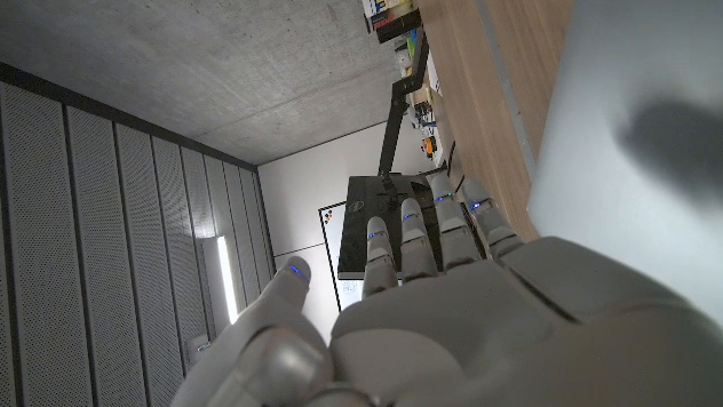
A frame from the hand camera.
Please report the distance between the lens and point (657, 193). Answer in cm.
Approx. 11.2 cm
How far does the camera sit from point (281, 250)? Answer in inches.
Approx. 101.9 in
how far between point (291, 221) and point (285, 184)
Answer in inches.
Approx. 13.7 in
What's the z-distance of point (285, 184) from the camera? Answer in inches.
Approx. 101.1 in
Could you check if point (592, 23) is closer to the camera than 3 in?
No
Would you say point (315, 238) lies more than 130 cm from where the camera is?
Yes
